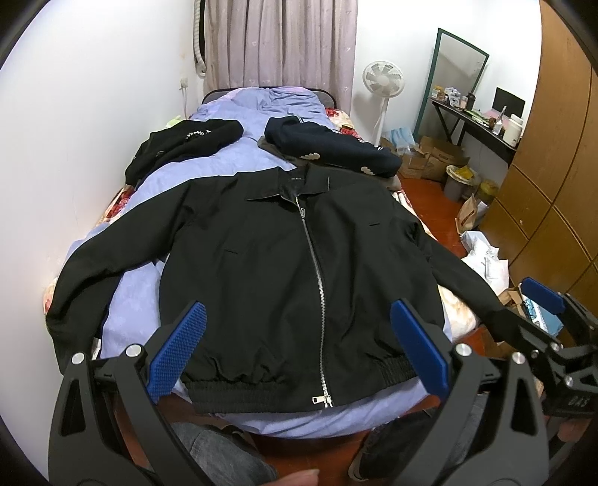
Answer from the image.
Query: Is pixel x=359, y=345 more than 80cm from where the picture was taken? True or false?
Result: false
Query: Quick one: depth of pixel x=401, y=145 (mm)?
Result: 1747mm
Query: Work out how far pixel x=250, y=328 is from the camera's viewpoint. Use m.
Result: 0.310m
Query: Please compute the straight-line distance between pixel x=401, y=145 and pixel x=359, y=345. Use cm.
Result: 191.4cm
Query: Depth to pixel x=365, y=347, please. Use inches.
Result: 12.9in
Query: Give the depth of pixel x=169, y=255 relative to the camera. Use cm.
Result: 38.8cm
